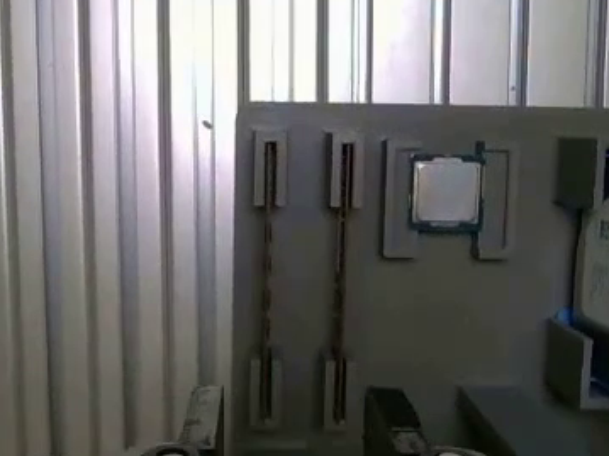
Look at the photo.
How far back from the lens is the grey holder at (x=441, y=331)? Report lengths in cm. around 35.2 centimeters
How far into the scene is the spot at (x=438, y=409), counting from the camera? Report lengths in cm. around 35.8 centimeters
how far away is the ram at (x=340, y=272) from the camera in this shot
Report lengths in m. around 0.340 meters
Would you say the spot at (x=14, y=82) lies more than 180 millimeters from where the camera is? yes
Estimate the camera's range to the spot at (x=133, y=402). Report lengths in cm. around 34.8 centimeters
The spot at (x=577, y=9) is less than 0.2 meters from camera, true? no
